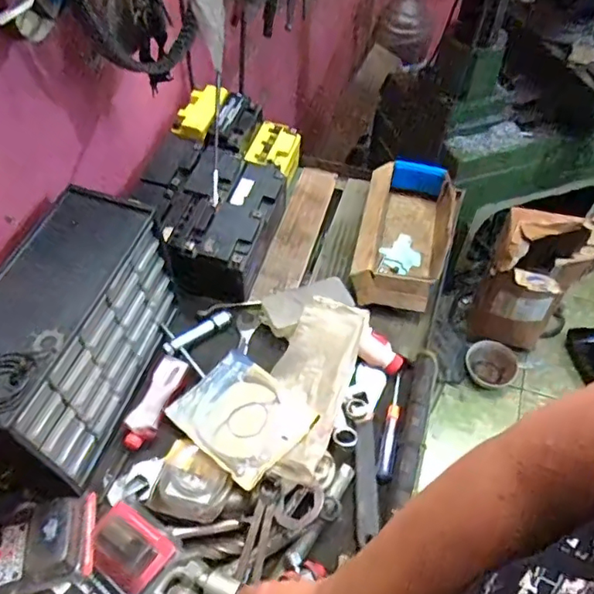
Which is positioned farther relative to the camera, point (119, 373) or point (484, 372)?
point (484, 372)

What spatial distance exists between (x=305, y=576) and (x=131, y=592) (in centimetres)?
18.1

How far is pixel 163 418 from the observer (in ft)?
2.341

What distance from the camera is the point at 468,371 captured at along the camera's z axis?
60.99 inches

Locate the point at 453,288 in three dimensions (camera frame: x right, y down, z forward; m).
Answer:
(0.487, -0.025, 1.713)

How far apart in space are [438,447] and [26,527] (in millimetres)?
1111

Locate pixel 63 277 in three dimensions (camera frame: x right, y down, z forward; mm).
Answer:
(-263, -22, 621)

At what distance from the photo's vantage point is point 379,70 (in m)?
1.618

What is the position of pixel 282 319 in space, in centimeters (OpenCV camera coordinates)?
(-2.0, 3.2, 78.4)

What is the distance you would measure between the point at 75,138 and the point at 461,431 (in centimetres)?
122.4

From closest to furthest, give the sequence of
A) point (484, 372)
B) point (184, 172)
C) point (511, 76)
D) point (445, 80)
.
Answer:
point (184, 172)
point (511, 76)
point (445, 80)
point (484, 372)

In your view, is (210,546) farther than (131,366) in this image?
No

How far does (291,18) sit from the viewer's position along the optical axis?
106.8 centimetres

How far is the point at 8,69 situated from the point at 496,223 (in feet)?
4.491

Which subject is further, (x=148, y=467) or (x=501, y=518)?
(x=148, y=467)

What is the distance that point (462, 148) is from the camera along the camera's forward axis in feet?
4.526

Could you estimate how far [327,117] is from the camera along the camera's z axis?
5.764 ft

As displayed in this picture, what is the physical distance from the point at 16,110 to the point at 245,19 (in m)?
0.387

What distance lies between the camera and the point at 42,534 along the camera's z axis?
1.950 ft

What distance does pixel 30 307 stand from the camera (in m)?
0.594

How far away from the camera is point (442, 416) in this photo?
1538 mm

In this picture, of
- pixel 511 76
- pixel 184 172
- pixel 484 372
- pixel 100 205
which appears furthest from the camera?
pixel 484 372

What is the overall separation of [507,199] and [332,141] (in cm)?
59.5
